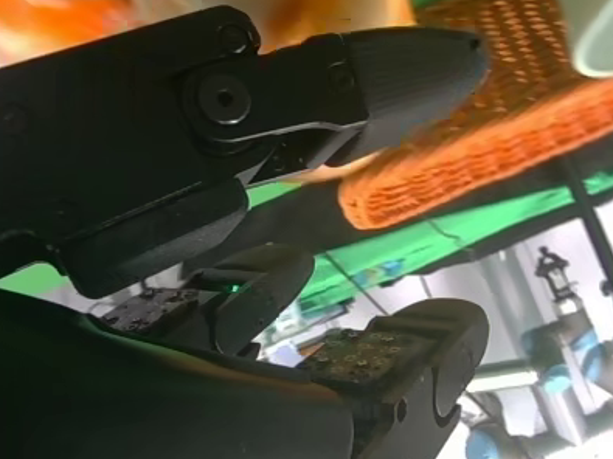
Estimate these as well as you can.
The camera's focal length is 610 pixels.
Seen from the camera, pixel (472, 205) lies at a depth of 92.0 cm.
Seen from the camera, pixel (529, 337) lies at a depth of 155.8 cm.
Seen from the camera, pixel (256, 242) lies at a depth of 93.0 cm.
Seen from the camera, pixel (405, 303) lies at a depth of 212.3 cm.
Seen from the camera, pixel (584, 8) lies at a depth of 16.5 cm.
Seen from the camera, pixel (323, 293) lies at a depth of 112.3 cm.
